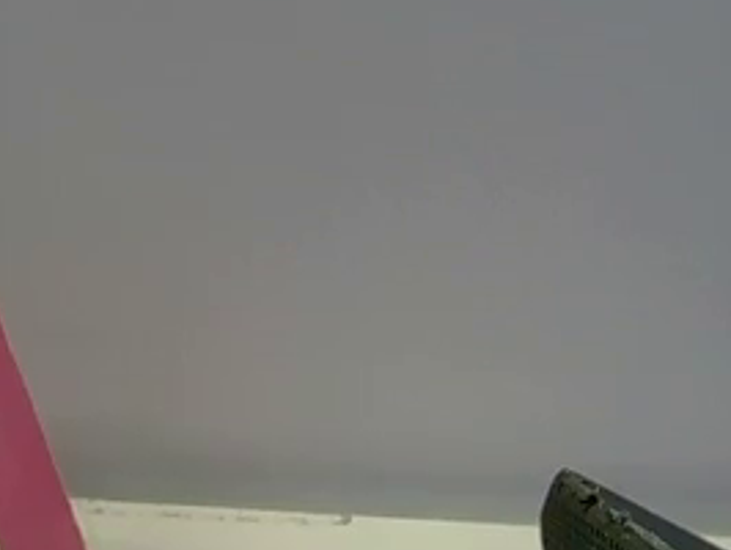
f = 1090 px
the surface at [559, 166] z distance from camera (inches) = 31
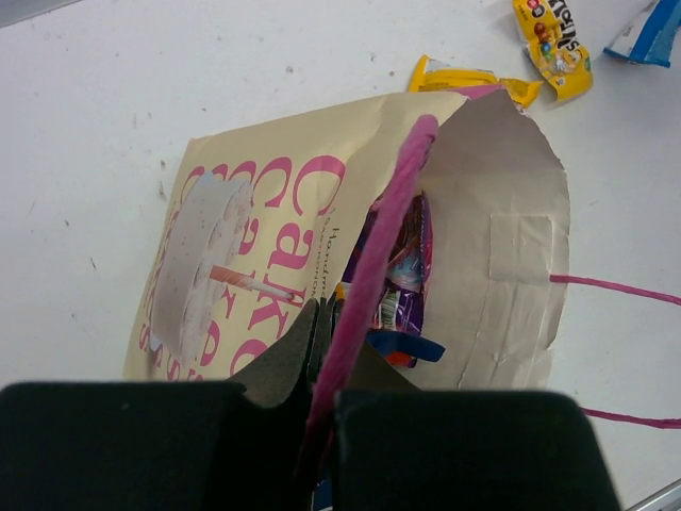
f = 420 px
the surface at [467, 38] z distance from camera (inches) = 18
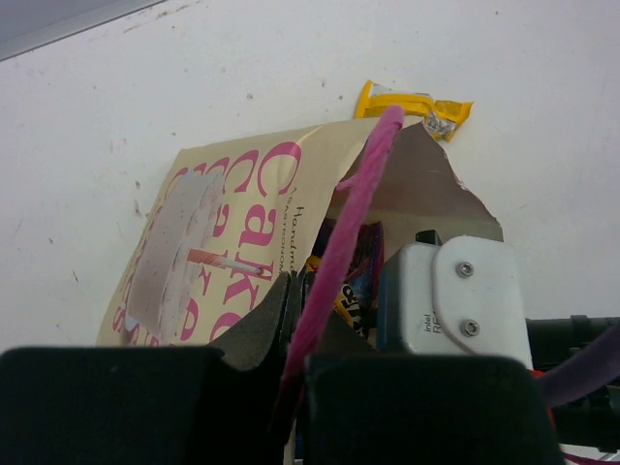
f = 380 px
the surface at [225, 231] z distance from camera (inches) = 9
